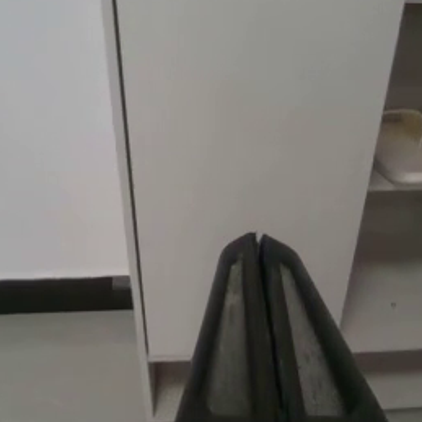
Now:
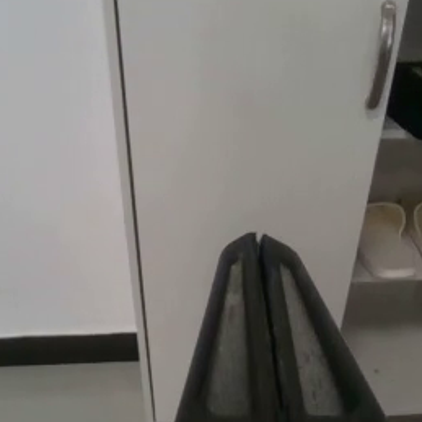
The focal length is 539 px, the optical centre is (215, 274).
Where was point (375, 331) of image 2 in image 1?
[389, 267]
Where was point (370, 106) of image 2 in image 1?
out of view
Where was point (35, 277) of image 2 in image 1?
[16, 209]
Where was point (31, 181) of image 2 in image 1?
[10, 92]
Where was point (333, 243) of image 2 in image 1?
[350, 119]
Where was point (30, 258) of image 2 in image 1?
[11, 185]
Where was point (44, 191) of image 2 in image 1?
[25, 104]
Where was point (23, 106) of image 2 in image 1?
out of view
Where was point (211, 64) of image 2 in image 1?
out of view
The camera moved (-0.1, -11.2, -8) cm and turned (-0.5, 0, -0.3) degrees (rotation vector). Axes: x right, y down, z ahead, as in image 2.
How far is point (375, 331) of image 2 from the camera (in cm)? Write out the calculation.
In image 1: (389, 267)
Lens distortion: small
Without the rotation = (389, 267) rotated by (0.5, 0, 0.3) degrees = (389, 263)
Disparity in y = 263 - 331 = -68 px
Pixels from centre = 263 - 274 = -11 px
Depth = (focal length * move down - pixels from centre * move ahead) / disparity = (539 * (-11.2) - (-11) * (-8)) / (-68) = (-6036.8 - 88) / (-68) = -6124.8 / (-68) = 90.1 cm
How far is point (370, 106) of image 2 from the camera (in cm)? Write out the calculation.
In image 1: out of view, so can't triangulate
Depth: about 47.4 cm
